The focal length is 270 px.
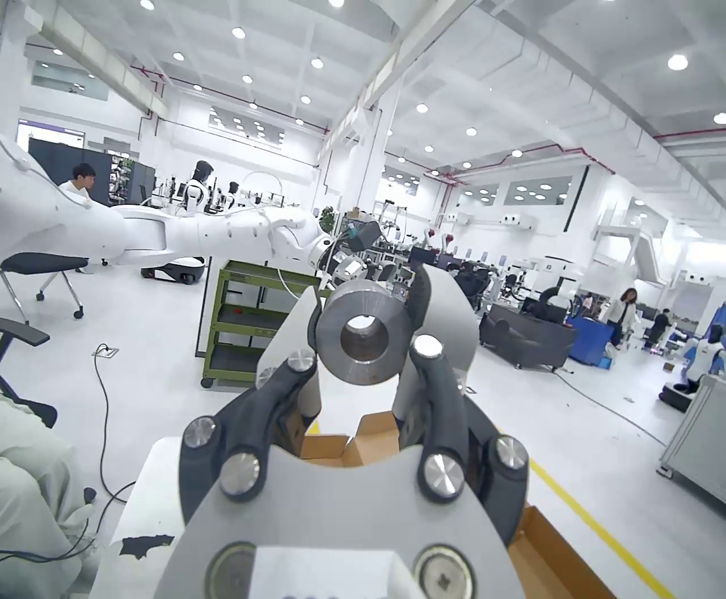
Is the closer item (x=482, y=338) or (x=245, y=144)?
(x=482, y=338)

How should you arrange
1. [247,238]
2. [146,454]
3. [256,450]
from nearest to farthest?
1. [256,450]
2. [247,238]
3. [146,454]

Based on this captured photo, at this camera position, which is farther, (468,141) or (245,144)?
(245,144)

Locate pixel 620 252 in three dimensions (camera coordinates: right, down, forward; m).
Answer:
(5.234, -0.650, 4.927)

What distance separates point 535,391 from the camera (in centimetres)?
264.0

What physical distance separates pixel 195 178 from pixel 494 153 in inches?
244.87

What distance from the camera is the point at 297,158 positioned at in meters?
6.646

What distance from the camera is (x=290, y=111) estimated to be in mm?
6401

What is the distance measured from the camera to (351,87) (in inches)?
197.81

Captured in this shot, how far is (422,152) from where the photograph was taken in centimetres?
667.1

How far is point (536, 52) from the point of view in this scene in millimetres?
3027

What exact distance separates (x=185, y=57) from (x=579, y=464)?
8.158m

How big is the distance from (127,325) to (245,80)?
19.310 feet

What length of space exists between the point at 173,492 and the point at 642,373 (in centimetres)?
620.5

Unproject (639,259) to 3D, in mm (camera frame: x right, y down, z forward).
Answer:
(5347, -482, 4639)

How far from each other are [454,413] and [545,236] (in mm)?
7061

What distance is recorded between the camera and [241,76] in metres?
5.436

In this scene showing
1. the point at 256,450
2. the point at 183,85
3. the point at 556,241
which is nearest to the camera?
the point at 256,450

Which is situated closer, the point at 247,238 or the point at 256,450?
the point at 256,450

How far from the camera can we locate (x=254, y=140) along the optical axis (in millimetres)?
6354

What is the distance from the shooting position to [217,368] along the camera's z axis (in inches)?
62.61

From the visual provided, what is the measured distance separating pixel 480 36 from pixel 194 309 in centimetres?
439.4

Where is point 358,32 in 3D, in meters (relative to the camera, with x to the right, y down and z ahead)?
(0.079, -3.561, 3.634)
